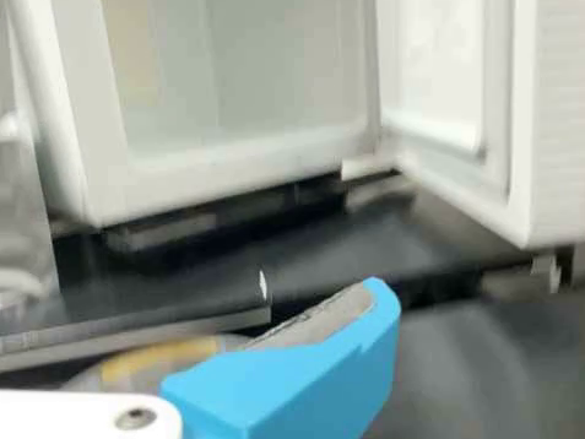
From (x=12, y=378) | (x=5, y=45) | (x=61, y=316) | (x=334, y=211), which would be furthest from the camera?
(x=334, y=211)

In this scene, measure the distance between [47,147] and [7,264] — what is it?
9.3 centimetres

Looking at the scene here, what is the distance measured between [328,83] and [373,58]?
0.058 metres

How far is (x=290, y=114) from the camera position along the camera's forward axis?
1.930 ft

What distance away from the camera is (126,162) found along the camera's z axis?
39.1 cm

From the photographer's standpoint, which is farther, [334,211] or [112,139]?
[334,211]

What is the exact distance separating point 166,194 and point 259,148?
0.328ft

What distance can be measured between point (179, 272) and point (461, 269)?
195 millimetres

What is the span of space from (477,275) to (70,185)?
0.952 feet

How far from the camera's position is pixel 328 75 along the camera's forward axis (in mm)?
585

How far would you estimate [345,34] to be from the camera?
1.849 ft

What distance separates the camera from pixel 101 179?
38.0cm

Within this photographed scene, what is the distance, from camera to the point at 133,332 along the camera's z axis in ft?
1.005

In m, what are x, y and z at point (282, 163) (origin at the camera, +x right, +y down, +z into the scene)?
(-0.009, -0.052, 0.492)

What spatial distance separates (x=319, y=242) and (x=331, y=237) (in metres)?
0.015

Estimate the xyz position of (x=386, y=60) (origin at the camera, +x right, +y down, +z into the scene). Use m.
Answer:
(0.091, -0.153, 0.514)

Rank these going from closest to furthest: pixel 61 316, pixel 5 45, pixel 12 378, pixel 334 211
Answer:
1. pixel 12 378
2. pixel 61 316
3. pixel 5 45
4. pixel 334 211

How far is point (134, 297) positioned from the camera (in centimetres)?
34.6

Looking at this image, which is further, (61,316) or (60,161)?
(60,161)

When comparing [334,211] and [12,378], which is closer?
[12,378]

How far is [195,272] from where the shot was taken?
378 millimetres

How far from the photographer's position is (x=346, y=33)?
1.845 ft

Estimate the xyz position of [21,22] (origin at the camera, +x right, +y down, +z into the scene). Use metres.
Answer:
(-0.191, -0.139, 0.390)
